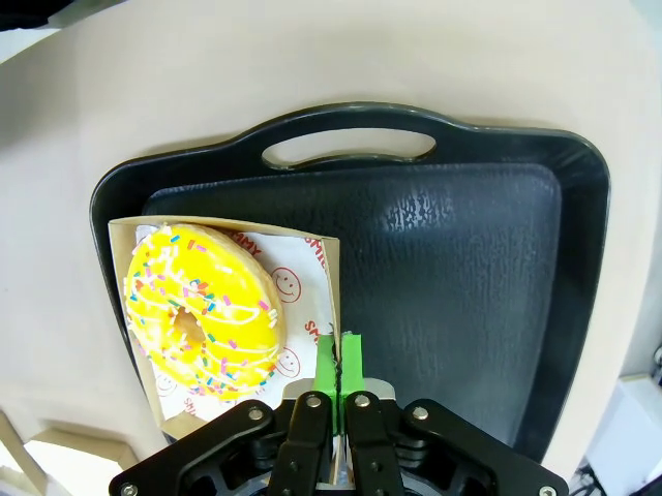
[request] i need the depth for the spot at (608, 339)
[reply] ~23.3 centimeters
[request] Which one is deeper in the image, the spot at (558, 354) or the spot at (139, 14)?
[reply] the spot at (558, 354)
[request] Is the spot at (507, 397) at a shallower depth than the spot at (400, 134)? Reply YES or NO.
[reply] NO
[request] Estimate how far from the lens the spot at (82, 117) is.
[reply] ~18.4 centimeters
[request] camera to the spot at (122, 27) distance pls
[reply] ~16.6 centimeters
